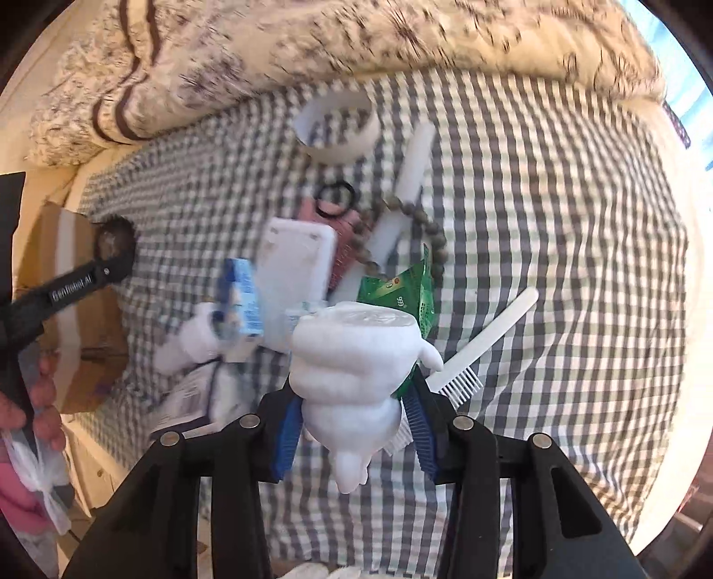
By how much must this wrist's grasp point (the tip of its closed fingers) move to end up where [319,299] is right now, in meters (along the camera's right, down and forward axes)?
(-0.029, -0.036, 0.073)

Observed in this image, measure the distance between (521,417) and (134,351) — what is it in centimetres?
43.1

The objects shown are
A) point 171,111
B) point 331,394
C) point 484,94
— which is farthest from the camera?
point 171,111

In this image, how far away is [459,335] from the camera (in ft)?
0.652

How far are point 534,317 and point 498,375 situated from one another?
0.177 ft

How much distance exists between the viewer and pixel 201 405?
0.177 metres

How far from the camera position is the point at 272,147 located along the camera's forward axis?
0.259 metres

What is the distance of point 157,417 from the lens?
0.181 m

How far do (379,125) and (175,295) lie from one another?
281 millimetres

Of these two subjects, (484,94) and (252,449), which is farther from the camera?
(484,94)

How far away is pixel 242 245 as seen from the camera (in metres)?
0.251

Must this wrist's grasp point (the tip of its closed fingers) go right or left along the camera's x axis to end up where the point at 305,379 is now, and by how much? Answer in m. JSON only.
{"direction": "left", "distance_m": 0.019}

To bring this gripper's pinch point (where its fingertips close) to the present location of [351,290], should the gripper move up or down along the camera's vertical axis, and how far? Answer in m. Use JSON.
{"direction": "up", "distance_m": 0.043}

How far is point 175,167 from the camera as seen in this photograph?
0.290m

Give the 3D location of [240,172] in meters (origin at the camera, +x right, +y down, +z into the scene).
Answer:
(-0.131, -0.140, 0.264)

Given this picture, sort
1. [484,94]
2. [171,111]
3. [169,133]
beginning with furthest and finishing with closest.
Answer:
[169,133] → [171,111] → [484,94]

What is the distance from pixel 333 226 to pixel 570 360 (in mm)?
236

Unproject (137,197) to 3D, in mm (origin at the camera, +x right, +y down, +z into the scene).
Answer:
(-340, -154, 301)

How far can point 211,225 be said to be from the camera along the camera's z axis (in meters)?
0.263

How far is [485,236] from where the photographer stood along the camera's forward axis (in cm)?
20.3

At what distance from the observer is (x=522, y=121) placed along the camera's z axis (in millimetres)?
199

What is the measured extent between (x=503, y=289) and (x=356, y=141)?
0.178 metres

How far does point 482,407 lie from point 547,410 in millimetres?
61

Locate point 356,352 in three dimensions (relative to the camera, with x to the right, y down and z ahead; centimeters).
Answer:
(0.0, 1.7, 8.4)

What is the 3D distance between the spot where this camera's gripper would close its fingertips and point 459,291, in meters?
0.115

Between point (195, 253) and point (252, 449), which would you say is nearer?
point (252, 449)

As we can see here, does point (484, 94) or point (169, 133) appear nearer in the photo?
point (484, 94)
